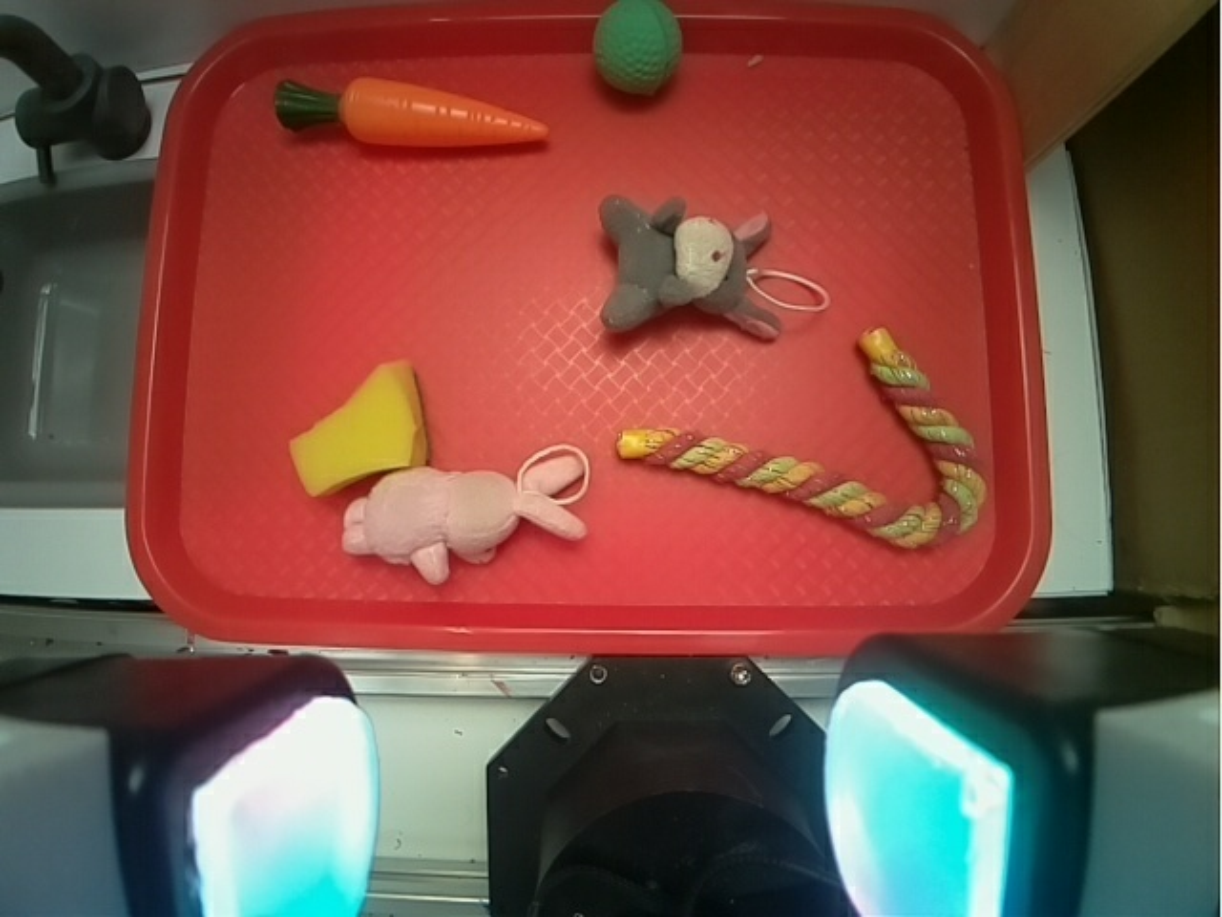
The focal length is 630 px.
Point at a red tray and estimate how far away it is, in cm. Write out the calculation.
Position in the image: (573, 591)
Endpoints: (143, 322), (1035, 330)
Apparent span = √((1035 − 143)² + (330 − 322)²) = 892 px
Actual span ≈ 42.0 cm
Distance from the camera = focal length × actual span ÷ apparent span = 630 × 42.0 ÷ 892 = 29.7 cm
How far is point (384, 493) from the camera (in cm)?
26.6
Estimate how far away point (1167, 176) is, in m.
0.241
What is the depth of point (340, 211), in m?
0.307
